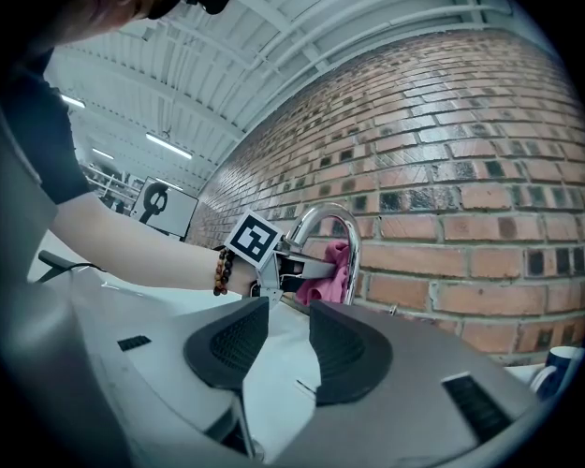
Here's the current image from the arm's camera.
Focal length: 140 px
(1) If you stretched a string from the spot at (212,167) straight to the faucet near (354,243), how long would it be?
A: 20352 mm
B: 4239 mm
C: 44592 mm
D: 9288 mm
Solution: B: 4239 mm
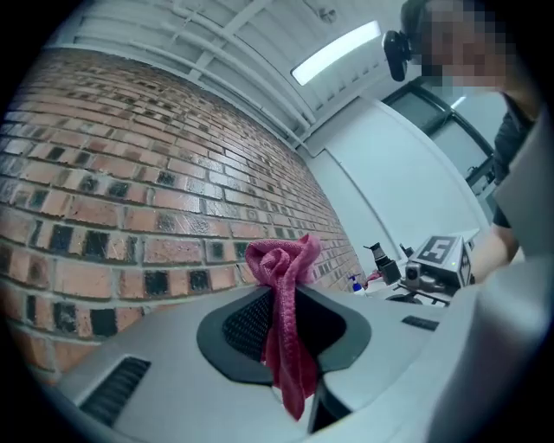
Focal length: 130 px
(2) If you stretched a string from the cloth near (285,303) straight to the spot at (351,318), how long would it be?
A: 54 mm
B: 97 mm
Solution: A: 54 mm
